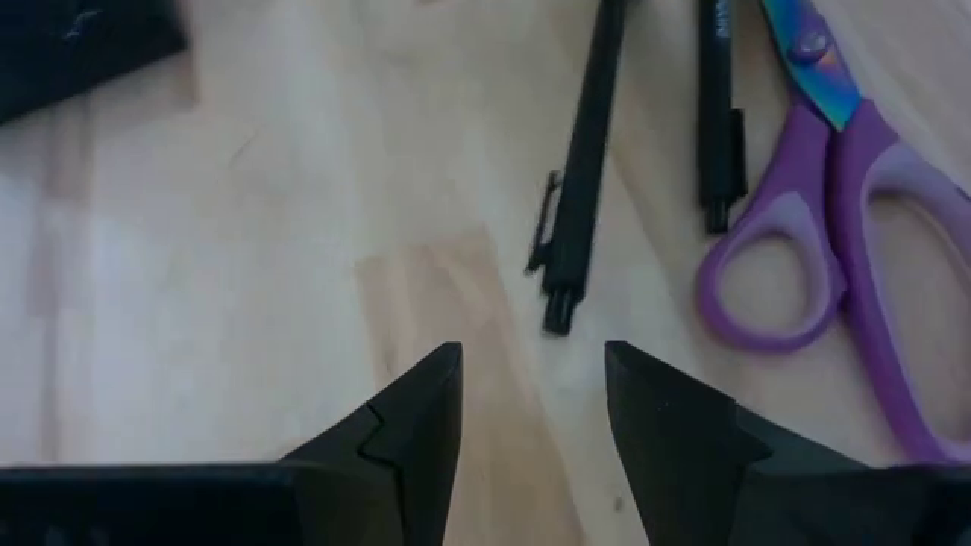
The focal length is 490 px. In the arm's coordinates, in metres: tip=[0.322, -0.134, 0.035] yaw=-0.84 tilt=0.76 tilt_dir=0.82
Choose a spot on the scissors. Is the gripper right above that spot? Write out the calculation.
Scissors: pixel (844, 160)
Spot straight below the gripper: (535, 387)
Error right in the image ≈ 0.089 m
Error up in the image ≈ 0.059 m
Image right, in the arm's axes = (cos(yaw), sin(yaw)) = (cos(-0.84), sin(-0.84)) = (0.667, -0.745)
Image up, in the arm's axes = (-sin(yaw), cos(yaw)) = (0.745, 0.667)
Move = error right × image right + error up × image up = 0.089 × (0.667, -0.745) + 0.059 × (0.745, 0.667) = (0.103, -0.027) m
New position = tip + move = (0.322, -0.134) + (0.103, -0.027) = (0.425, -0.161) m
Distance to move = √(0.103² + (-0.027)²) = 0.106 m
Lined up (within 0.02 m)? 0.106 ≥ 0.02, so no
